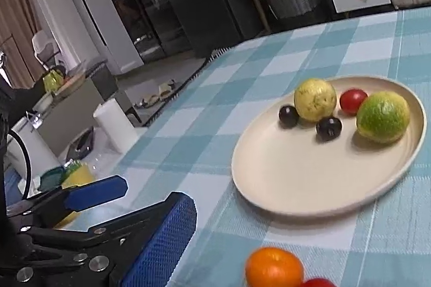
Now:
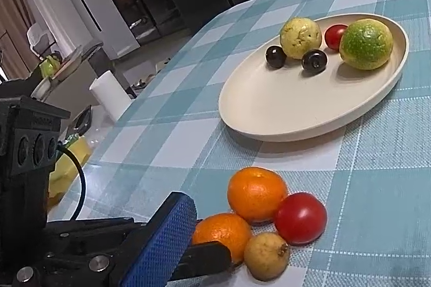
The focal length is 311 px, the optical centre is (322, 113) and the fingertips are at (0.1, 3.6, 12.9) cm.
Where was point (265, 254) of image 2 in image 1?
out of view
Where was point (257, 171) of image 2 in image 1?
[275, 253]
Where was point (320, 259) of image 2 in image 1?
out of view
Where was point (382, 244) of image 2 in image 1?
out of view
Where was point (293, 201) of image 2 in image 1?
[311, 286]
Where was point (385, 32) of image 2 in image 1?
[404, 107]
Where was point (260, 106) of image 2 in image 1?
[274, 175]
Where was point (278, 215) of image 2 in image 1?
out of view
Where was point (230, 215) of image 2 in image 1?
out of view
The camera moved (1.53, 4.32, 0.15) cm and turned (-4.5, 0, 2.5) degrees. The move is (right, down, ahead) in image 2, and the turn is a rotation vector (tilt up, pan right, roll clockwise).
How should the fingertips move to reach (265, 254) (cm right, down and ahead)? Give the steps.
Match in image 1: out of view, so can't triangulate
Estimated depth ≈ 16.1 cm
Right of the camera ≈ -3.3 cm
Down from the camera ≈ 8.0 cm
From the fingertips = (right, down, depth) − fingertips = (-3.3, 8.0, 16.1) − (0.1, 3.6, 12.9) = (-3.4, 4.4, 3.2) cm
Is that point where the fingertips would close? no
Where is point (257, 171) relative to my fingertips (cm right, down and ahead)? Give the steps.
Match in image 1: (275, 253)
Lens distortion: too large to triangulate
Estimated depth ≈ 20.2 cm
Right of the camera ≈ -4.4 cm
Down from the camera ≈ 3.9 cm
From the fingertips = (right, down, depth) − fingertips = (-4.4, 3.9, 20.2) − (0.1, 3.6, 12.9) = (-4.5, 0.3, 7.3) cm
Is that point where the fingertips would close? no
